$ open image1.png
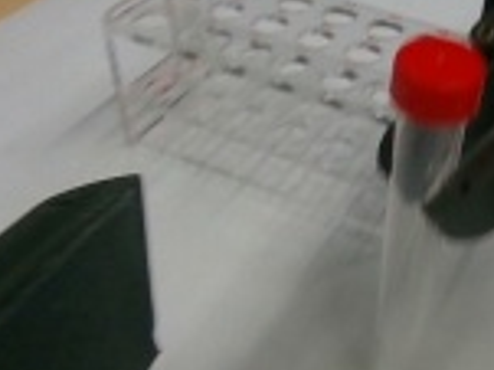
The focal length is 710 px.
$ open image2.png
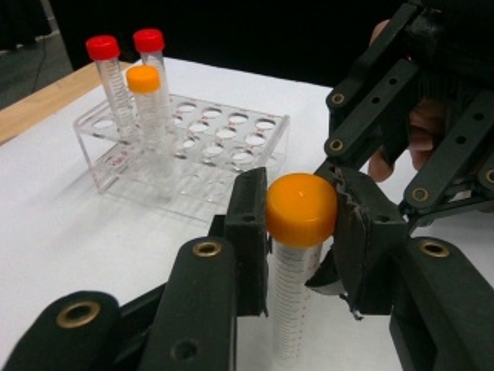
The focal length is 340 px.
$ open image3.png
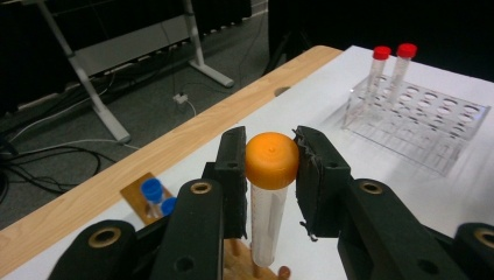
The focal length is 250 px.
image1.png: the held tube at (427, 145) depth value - 16.0cm
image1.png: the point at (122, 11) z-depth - 34.1cm
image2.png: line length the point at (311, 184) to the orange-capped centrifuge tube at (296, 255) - 2.2cm
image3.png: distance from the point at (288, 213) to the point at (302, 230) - 2.7cm
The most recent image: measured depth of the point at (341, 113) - 44.7cm
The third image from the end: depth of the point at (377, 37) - 32.8cm
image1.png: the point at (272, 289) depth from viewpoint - 31.0cm
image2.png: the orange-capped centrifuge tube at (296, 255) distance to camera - 10.1cm
